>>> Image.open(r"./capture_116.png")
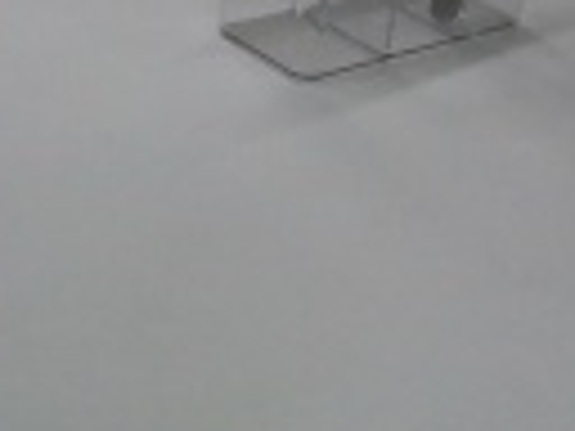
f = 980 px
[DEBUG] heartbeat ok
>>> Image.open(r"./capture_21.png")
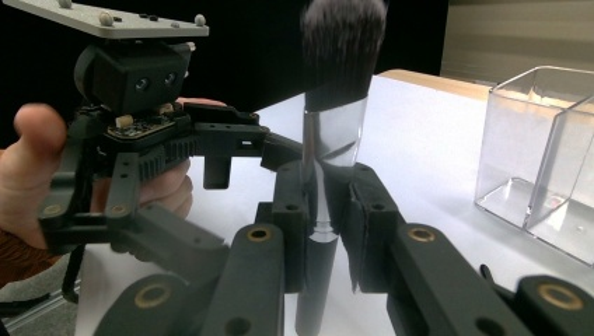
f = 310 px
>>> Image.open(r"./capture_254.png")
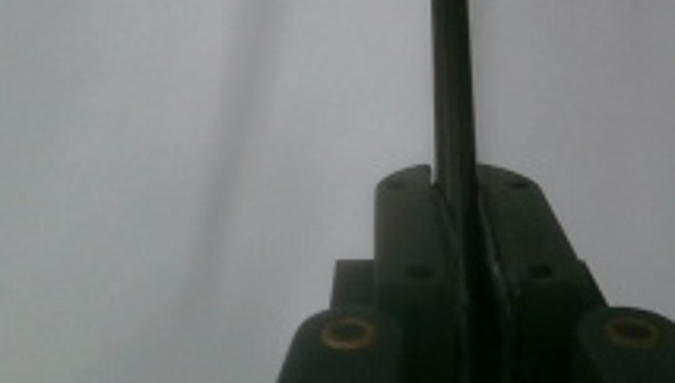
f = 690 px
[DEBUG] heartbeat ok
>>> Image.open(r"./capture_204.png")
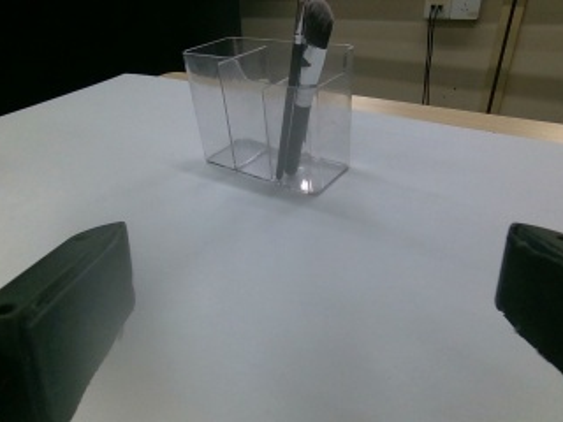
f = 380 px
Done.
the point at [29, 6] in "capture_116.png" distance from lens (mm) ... 405
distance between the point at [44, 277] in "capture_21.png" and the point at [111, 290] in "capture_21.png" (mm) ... 1320
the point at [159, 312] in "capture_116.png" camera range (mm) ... 249
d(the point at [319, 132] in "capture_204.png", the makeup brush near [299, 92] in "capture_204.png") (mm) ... 33
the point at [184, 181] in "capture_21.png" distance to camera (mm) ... 207
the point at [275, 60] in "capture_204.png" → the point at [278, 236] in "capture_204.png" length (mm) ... 158
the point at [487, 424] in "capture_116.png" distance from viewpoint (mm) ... 227
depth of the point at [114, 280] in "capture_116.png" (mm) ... 259
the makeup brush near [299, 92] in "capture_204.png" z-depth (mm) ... 255
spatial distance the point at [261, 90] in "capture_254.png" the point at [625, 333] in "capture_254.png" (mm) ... 114
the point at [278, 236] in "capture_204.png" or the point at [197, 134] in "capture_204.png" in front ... point at [278, 236] in "capture_204.png"
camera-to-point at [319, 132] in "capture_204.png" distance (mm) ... 273
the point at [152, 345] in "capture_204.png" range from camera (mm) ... 198
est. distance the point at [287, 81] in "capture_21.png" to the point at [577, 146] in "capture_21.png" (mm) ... 831
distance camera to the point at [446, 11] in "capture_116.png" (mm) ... 398
